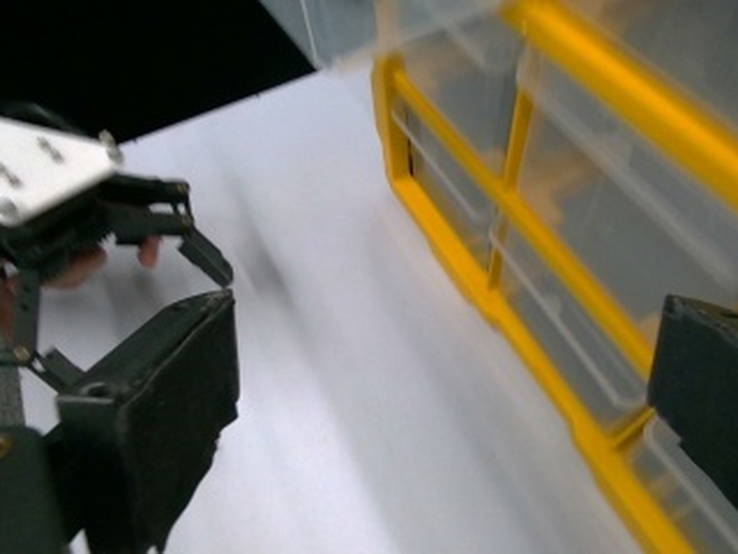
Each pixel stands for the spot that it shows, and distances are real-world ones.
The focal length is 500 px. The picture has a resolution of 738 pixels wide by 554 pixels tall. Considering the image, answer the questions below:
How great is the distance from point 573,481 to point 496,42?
243 mm

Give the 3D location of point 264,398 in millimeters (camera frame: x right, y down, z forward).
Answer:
(-69, 81, 336)

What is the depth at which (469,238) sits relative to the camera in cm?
33.7

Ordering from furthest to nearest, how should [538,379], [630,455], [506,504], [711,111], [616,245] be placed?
[538,379] → [506,504] → [630,455] → [616,245] → [711,111]

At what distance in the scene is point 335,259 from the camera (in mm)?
392

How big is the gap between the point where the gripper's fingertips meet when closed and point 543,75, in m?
0.12

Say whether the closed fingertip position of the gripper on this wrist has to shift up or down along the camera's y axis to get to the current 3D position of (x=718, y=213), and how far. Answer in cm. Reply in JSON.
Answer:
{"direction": "up", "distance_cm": 2.7}

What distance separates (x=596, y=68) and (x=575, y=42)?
1.3 centimetres

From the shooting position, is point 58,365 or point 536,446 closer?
point 58,365

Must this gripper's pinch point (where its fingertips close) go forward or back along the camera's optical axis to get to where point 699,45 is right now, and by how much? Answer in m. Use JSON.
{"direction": "forward", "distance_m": 0.021}

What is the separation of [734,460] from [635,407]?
0.17 metres

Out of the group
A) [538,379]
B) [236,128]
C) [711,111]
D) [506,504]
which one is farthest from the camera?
[236,128]

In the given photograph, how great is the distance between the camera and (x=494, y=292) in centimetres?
33.3

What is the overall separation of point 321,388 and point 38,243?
182 millimetres

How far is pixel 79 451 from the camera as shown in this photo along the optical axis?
0.203 ft

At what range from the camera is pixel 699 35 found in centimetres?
13.1

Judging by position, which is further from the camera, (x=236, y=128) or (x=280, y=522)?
(x=236, y=128)

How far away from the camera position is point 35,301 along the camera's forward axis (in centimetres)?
26.8

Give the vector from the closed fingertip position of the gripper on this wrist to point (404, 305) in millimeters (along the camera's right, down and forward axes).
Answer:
(12, 12, 252)

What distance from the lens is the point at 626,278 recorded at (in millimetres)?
195

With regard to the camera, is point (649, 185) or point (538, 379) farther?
point (538, 379)

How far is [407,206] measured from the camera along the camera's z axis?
1.277 ft

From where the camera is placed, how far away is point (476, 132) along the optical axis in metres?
0.26

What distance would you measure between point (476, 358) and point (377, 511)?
11.5cm

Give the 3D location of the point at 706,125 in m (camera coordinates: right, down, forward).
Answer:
(0.094, -0.042, 0.135)

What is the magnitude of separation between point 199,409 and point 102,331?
34.1 centimetres

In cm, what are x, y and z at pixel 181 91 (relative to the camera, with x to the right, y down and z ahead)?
(-34.9, -34.6, 94.8)
